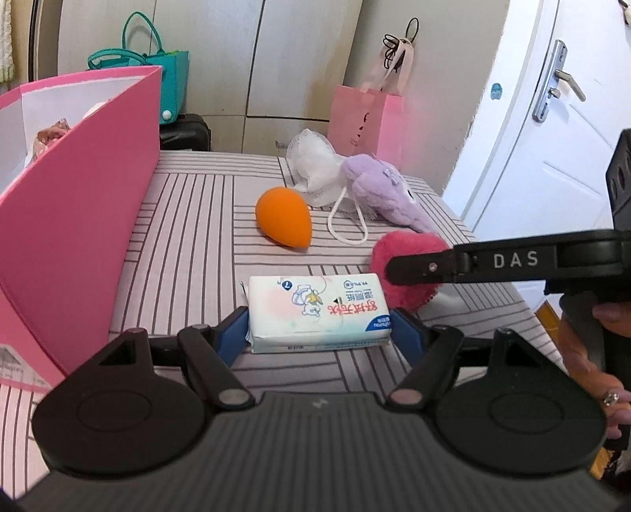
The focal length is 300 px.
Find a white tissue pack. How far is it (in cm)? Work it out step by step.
Location: (316, 311)
Edges: (248, 315), (388, 311)
Size in the image = sqrt((388 - 248)**2 + (315 - 311)**2) = 140 px
Actual size ~ 7.6 cm
Distance from the camera = focal length * actual size / size in the image = 300 * 7.6 / 140 = 16.3 cm
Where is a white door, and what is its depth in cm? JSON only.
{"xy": [552, 118], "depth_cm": 50.1}
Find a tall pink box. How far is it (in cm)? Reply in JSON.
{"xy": [79, 189], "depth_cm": 9.9}
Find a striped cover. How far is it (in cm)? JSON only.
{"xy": [189, 244], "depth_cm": 20.8}
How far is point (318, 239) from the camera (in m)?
0.250
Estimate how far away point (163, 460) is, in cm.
3.6
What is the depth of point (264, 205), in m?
0.219
